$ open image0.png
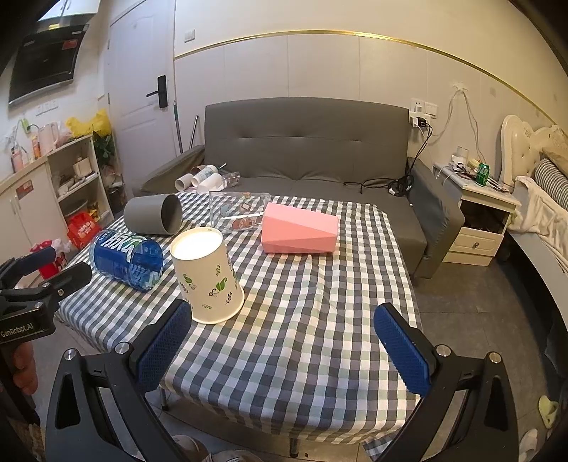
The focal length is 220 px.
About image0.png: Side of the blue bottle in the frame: left.
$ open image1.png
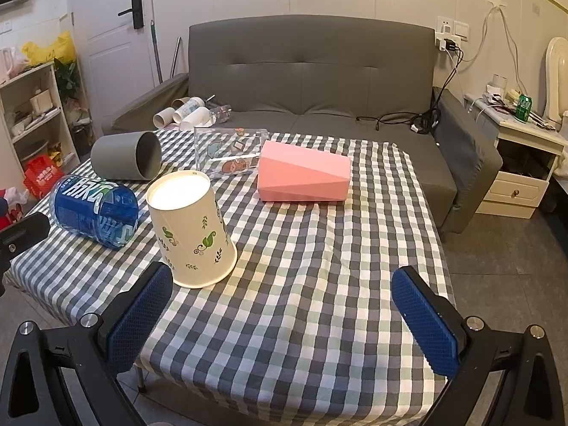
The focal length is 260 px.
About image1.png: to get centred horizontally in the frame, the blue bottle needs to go right.
